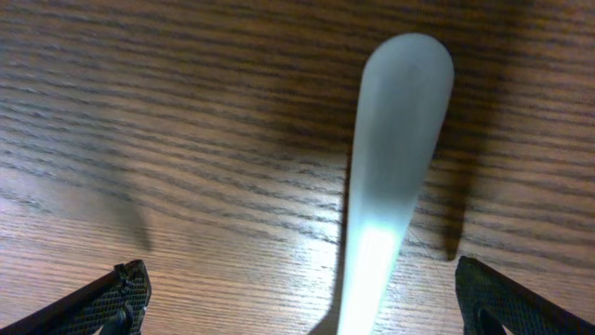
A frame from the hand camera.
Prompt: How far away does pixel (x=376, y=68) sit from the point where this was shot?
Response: 7.2 centimetres.

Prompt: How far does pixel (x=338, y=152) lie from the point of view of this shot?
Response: Maybe 8.8 centimetres.

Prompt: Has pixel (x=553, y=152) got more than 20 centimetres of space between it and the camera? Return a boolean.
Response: False

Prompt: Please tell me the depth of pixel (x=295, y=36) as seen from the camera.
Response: 7.6 centimetres or so.

